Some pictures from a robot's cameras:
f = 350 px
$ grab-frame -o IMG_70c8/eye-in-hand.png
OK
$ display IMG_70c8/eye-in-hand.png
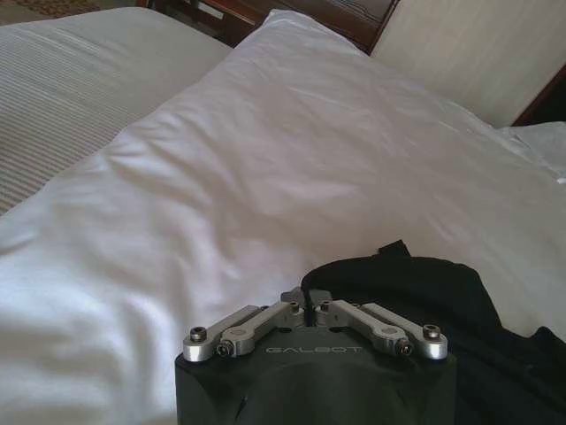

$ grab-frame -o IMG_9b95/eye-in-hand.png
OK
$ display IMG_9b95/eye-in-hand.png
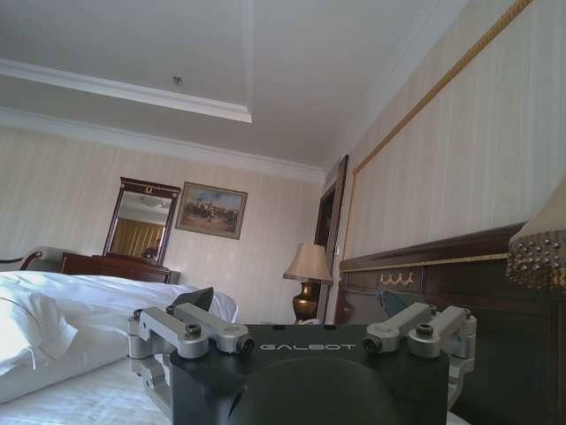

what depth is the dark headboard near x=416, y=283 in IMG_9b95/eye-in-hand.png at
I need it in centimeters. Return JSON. {"answer_cm": 135.3}
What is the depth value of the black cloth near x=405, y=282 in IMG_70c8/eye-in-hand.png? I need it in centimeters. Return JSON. {"answer_cm": 25.5}
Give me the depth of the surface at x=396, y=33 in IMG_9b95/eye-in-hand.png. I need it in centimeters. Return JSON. {"answer_cm": 200.0}
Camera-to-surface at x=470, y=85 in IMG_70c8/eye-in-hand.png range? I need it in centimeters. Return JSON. {"answer_cm": 301.2}
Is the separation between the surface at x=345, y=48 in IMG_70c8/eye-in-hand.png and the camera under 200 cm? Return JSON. {"answer": true}
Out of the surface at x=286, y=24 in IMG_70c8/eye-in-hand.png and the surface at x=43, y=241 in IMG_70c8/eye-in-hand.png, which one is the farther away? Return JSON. {"answer": "surface at x=286, y=24 in IMG_70c8/eye-in-hand.png"}
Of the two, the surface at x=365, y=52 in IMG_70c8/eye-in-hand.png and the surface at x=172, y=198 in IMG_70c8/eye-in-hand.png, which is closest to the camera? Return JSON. {"answer": "surface at x=172, y=198 in IMG_70c8/eye-in-hand.png"}
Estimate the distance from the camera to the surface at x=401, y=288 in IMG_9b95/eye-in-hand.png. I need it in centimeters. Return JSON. {"answer_cm": 147.5}
